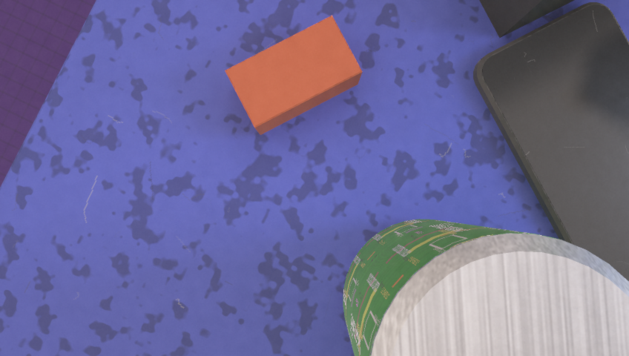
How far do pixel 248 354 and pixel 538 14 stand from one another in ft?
0.671

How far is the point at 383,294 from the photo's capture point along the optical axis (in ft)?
0.419

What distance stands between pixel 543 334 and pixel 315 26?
0.148 metres

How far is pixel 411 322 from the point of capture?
111mm

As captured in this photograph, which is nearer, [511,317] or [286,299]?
[511,317]

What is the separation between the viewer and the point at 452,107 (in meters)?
0.225

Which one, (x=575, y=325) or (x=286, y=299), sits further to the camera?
(x=286, y=299)

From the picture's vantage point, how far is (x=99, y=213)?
22.3 centimetres

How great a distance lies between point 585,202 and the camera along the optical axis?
0.215 m

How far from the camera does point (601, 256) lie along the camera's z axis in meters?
0.213

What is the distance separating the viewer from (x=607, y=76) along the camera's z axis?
218 mm

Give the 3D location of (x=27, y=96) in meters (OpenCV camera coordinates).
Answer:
(-0.693, -0.198, 1.143)

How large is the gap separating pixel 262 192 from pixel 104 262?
0.264ft

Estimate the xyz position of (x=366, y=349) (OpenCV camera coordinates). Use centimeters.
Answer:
(1.3, 4.5, 12.3)

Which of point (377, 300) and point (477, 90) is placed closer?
point (377, 300)

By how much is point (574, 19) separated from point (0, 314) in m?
0.300

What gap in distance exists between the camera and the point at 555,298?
11.2cm

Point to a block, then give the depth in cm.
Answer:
(295, 75), 20.3 cm
